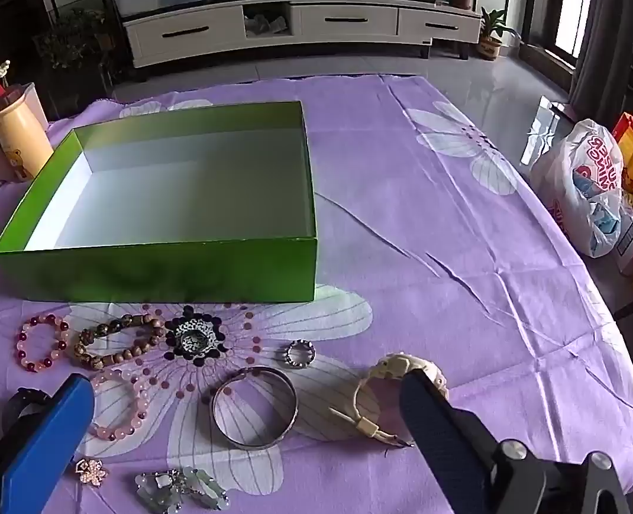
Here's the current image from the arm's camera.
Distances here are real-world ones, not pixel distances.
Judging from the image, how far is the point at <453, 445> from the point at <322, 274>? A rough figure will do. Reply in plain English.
The 3D distance between the point at <453, 445> and the point at <322, 274> comes to 0.24 meters.
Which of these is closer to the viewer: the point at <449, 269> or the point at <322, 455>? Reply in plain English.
Checking the point at <449, 269> against the point at <322, 455>, the one with less depth is the point at <322, 455>.
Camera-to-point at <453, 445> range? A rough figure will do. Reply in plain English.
The z-distance from the camera to the point at <453, 445> is 0.08 meters.
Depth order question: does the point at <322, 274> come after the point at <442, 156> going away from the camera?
No
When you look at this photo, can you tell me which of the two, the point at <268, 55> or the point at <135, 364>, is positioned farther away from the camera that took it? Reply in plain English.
As for the point at <268, 55> and the point at <135, 364>, the farther away is the point at <268, 55>.
